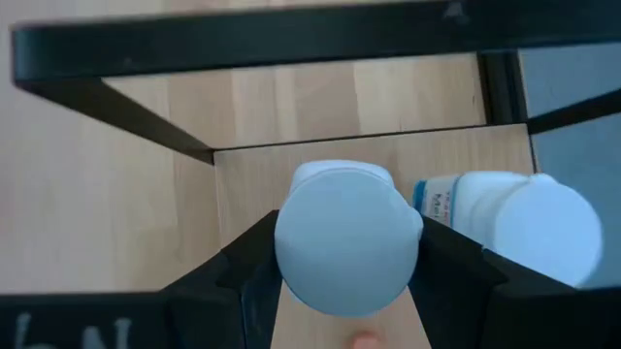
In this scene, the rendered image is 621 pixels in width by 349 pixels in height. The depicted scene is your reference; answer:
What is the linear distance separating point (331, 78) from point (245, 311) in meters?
0.206

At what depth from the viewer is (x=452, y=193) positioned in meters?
0.138

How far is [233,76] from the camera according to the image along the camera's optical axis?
23.8 cm

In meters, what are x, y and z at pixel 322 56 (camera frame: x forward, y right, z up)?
(0.057, 0.003, 0.021)

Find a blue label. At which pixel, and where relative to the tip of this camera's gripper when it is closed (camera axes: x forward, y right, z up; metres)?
[440, 200], offset (0.038, 0.051, 0.005)

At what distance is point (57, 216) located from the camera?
22.4cm

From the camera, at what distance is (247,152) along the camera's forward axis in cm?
18.9

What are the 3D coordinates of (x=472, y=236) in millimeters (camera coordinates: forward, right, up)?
(121, 63, -25)

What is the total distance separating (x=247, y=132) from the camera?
23.5 centimetres

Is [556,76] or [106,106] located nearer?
[106,106]

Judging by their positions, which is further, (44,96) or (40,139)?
(40,139)

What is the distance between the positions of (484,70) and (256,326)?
253 mm

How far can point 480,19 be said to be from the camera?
0.192 feet

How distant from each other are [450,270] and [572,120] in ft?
0.505

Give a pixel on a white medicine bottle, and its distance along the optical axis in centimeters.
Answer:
(344, 237), 8.2 centimeters

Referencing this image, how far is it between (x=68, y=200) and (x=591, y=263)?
0.974 ft

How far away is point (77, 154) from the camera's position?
0.228m

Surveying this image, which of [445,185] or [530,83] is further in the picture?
[530,83]

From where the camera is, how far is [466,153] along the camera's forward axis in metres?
0.193
